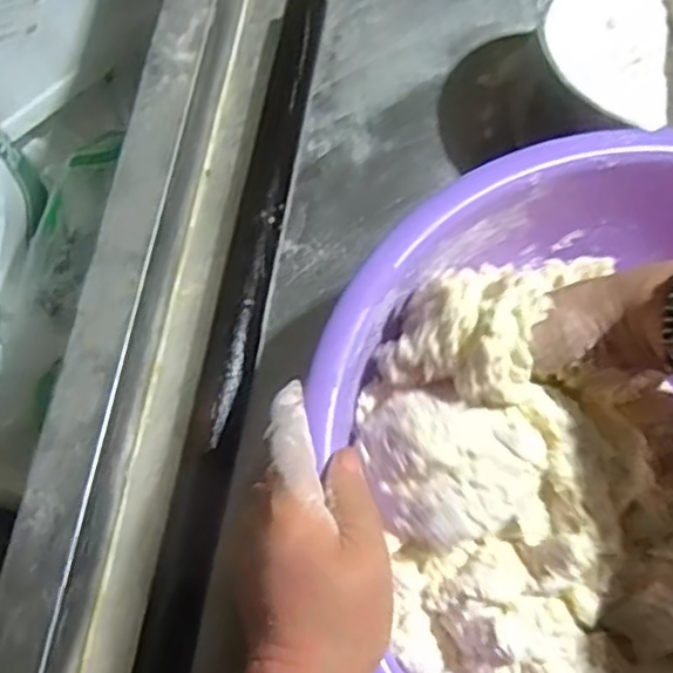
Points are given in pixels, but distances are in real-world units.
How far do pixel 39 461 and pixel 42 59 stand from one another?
544 millimetres

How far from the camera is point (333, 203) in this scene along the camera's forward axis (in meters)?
0.54

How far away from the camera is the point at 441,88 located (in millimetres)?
585

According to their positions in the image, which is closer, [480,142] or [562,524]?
[562,524]

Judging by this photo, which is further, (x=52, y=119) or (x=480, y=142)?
(x=52, y=119)

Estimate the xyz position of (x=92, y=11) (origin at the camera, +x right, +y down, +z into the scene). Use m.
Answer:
(-0.247, -0.315, 0.772)

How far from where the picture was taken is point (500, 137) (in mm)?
578

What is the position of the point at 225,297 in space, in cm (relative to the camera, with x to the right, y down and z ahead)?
(-7.0, -2.2, 46.6)

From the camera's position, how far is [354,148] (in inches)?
21.92

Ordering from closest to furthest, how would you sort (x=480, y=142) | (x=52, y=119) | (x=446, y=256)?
(x=446, y=256), (x=480, y=142), (x=52, y=119)

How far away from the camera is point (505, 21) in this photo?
620 mm

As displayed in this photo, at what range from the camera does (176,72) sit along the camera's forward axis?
1.437 ft

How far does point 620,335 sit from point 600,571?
11.1 centimetres

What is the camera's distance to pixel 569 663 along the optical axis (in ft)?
1.16

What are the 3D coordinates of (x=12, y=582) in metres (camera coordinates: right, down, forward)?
(-0.150, 0.114, 0.315)

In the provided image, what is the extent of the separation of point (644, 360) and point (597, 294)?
39 mm

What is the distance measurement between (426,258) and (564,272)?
9.4 centimetres

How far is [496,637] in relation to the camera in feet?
1.12

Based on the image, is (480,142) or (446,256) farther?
(480,142)

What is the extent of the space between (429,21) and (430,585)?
43.1cm

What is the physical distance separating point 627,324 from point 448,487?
0.11m

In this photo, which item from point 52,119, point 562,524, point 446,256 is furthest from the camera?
point 52,119

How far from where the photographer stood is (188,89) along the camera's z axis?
435mm
